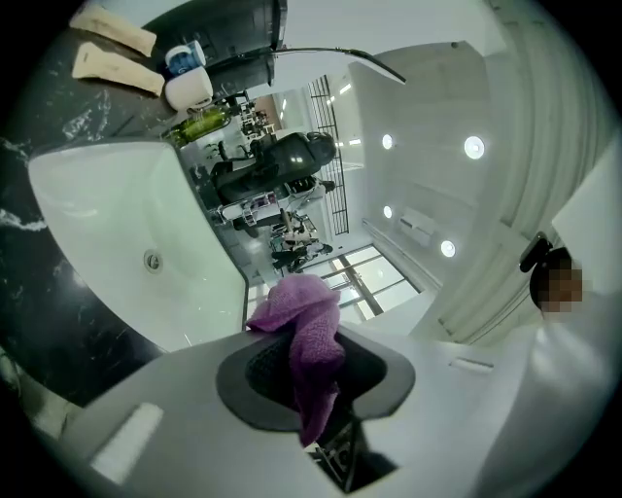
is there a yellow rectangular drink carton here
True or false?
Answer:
false
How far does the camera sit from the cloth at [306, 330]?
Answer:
approximately 0.09 meters
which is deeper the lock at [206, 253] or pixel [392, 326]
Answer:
no lock visible
